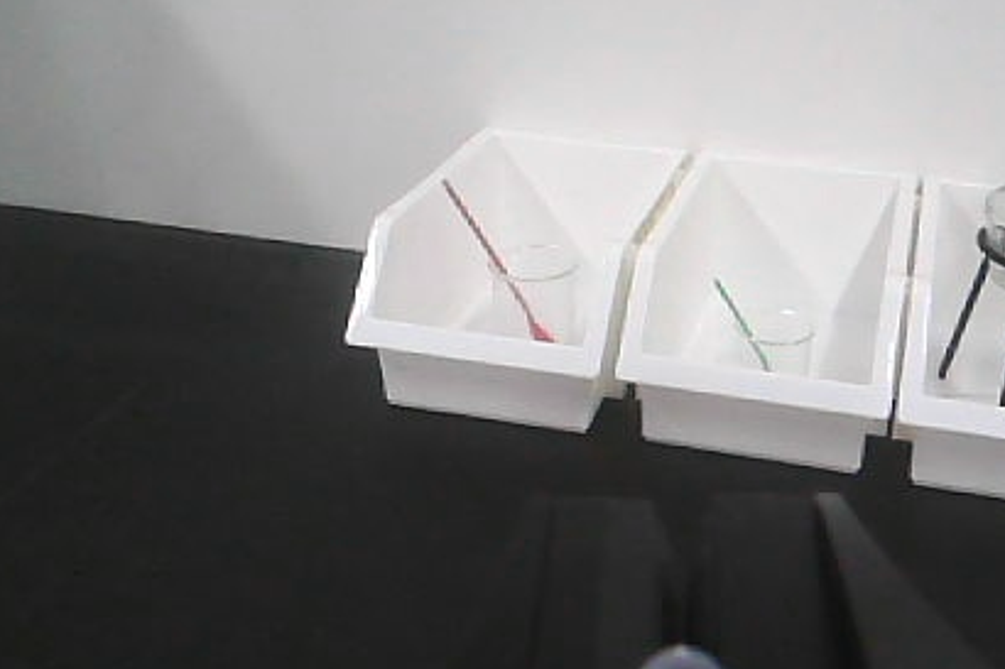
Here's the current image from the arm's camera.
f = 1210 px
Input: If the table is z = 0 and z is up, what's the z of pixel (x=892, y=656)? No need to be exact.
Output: 33 cm.
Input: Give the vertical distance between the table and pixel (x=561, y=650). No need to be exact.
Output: 33 cm.
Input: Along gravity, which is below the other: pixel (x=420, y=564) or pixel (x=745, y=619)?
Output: Pixel (x=420, y=564).
